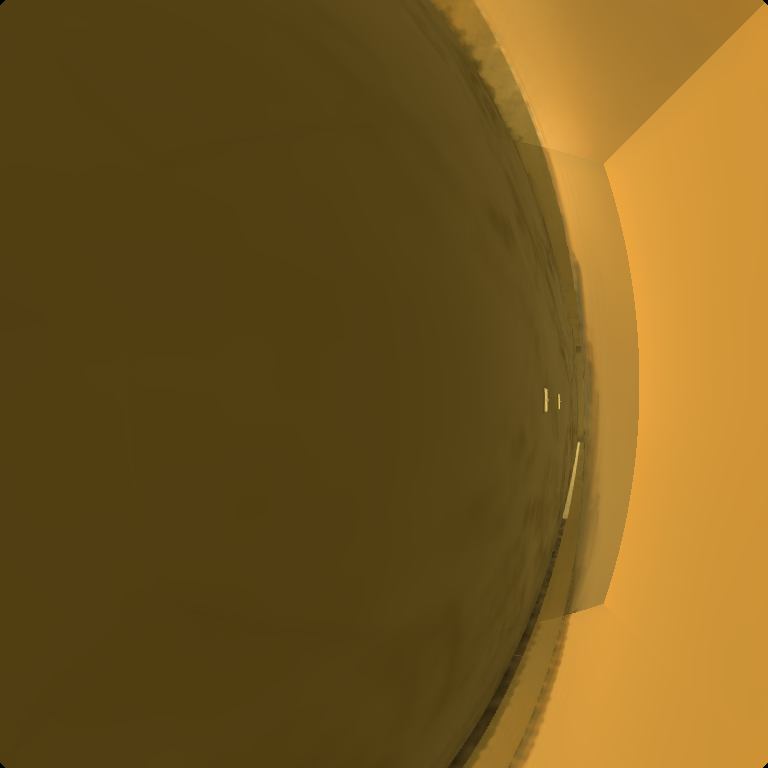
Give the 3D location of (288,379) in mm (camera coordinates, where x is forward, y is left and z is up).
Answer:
(174, 53, 2)

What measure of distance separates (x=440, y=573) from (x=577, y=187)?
1.263 feet

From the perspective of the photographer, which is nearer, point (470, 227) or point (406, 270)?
point (406, 270)

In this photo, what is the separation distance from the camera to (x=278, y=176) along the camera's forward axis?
16.5cm

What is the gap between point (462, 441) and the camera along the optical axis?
0.379 meters

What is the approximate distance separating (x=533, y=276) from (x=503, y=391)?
0.728 meters

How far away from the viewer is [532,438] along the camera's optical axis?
818 mm

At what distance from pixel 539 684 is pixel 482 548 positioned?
95.1cm

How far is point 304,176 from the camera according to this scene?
0.183 m

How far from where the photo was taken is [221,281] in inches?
5.50

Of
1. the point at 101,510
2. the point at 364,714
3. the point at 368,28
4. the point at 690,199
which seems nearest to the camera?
the point at 690,199

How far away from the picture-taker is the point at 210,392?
13.5cm

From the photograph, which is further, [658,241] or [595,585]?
[595,585]

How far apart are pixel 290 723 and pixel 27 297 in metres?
0.293

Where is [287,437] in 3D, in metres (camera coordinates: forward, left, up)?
(0.171, 0.053, -0.029)

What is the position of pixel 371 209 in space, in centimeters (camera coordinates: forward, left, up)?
(24.5, 1.0, 14.6)

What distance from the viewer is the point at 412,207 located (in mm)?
305

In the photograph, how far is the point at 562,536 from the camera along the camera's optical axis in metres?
2.059

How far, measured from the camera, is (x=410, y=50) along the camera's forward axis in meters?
0.361

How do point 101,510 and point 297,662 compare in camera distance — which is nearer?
point 101,510

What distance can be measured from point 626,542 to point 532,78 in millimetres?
303

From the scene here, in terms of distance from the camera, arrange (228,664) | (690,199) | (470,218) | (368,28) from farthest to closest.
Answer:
(470,218)
(368,28)
(228,664)
(690,199)

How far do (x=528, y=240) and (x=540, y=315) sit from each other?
11.72 inches
